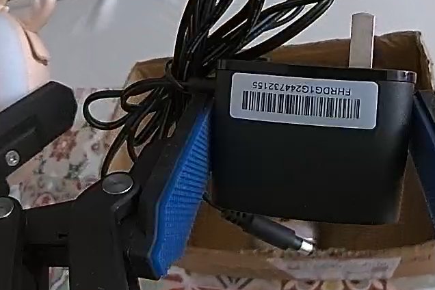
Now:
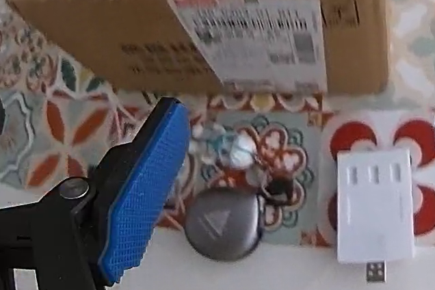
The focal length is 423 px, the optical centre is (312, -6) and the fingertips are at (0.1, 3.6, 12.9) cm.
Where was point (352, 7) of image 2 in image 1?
[426, 256]
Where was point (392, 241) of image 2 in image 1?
out of view
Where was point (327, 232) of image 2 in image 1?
out of view
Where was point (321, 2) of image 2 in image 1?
[401, 258]
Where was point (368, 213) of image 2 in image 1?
out of view
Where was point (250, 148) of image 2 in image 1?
out of view
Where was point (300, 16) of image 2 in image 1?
[381, 262]
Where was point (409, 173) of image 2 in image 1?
out of view
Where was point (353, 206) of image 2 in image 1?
out of view
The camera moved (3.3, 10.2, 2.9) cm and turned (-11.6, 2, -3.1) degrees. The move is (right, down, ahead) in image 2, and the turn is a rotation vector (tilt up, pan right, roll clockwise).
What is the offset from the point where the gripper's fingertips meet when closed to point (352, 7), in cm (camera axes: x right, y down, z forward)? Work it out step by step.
Same point in image 1: (426, 256)
Lens distortion: too large to triangulate
Depth ≈ 19.8 cm
Right of the camera = (x - centre x) * depth / focal length = (352 - 312) * 19.8 / 423 = 1.9 cm
Down from the camera = (y - centre y) * depth / focal length = (7 - (-6)) * 19.8 / 423 = 0.6 cm
From the fingertips = (right, down, depth) - fingertips = (1.9, 0.6, 19.8) - (0.1, 3.6, 12.9) = (1.8, -3.0, 6.9) cm
Between the fingers? no
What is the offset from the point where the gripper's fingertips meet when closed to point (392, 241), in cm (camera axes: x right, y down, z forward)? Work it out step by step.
Same point in image 1: out of view, so can't triangulate
Depth ≈ 22.7 cm
Right of the camera ≈ 5.0 cm
Down from the camera ≈ 15.4 cm
From the fingertips = (right, down, depth) - fingertips = (5.0, 15.4, 22.7) - (0.1, 3.6, 12.9) = (4.9, 11.8, 9.8) cm
Between the fingers? no
